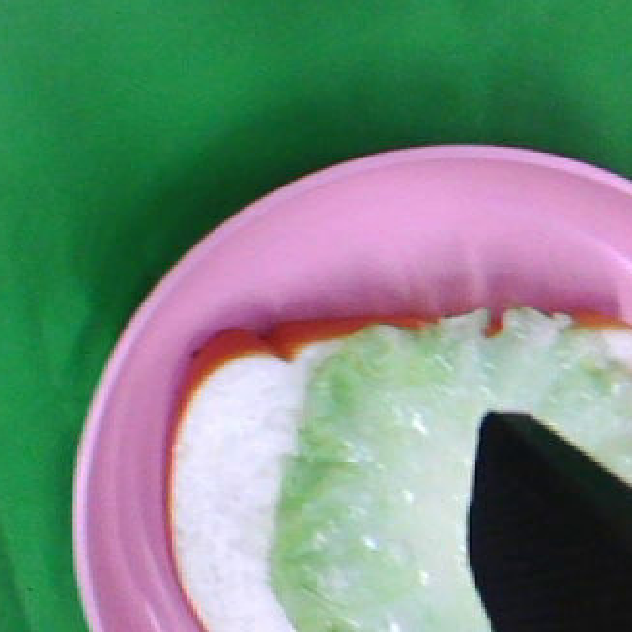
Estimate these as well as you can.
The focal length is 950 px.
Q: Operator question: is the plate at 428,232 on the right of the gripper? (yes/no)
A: yes
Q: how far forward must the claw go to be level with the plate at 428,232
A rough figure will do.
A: Close to 6 inches.
